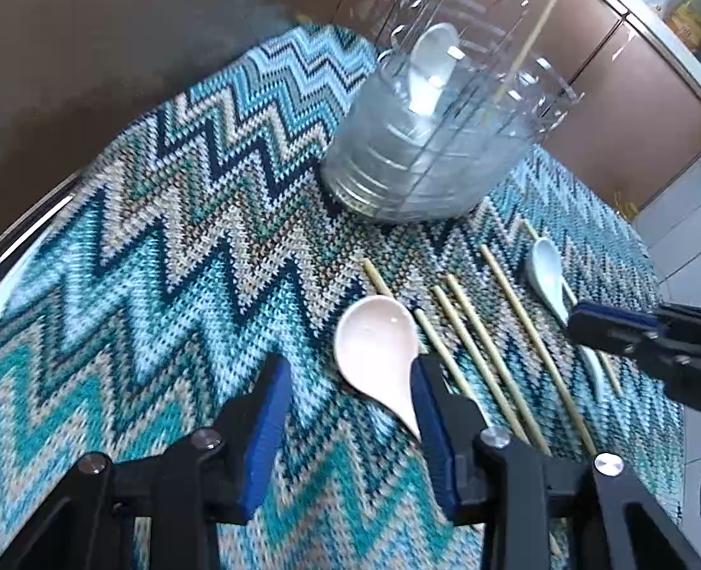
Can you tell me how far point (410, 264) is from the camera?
0.853ft

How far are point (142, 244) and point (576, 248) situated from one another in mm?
399

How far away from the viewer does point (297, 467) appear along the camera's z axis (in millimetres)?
168

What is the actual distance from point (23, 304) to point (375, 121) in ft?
0.69

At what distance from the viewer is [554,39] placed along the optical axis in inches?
30.36

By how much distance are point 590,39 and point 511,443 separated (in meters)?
1.10

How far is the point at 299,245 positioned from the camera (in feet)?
0.76

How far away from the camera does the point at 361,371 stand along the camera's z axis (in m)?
0.19

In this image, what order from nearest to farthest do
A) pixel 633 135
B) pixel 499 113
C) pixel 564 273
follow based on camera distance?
pixel 499 113 < pixel 564 273 < pixel 633 135

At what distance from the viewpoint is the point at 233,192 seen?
0.754 ft

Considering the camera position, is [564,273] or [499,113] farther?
[564,273]

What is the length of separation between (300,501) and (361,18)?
66.5 centimetres

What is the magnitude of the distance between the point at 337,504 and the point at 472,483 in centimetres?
12.3

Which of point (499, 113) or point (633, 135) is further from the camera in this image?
point (633, 135)

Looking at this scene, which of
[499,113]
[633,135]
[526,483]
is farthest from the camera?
[633,135]

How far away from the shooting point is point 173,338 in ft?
0.57

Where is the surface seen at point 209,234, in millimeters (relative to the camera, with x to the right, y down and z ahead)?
(-79, -27, 209)

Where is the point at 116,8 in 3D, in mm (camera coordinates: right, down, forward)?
(-138, -158, 155)

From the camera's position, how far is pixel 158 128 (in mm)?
225

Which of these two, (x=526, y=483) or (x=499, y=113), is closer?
(x=526, y=483)

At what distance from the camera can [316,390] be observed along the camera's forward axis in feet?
0.63

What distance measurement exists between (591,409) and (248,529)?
0.27 meters

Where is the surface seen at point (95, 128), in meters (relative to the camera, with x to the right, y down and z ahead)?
(-0.178, -0.106, 0.214)
